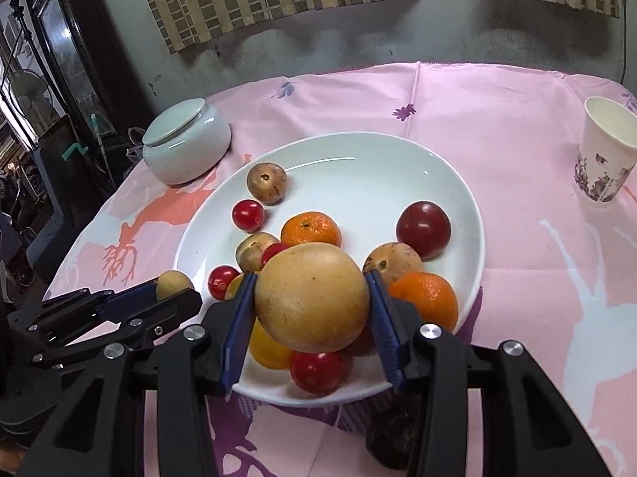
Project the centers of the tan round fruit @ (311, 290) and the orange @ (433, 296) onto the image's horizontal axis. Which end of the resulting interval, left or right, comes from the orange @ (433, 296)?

right

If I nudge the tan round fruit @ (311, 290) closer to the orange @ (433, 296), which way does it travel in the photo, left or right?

right

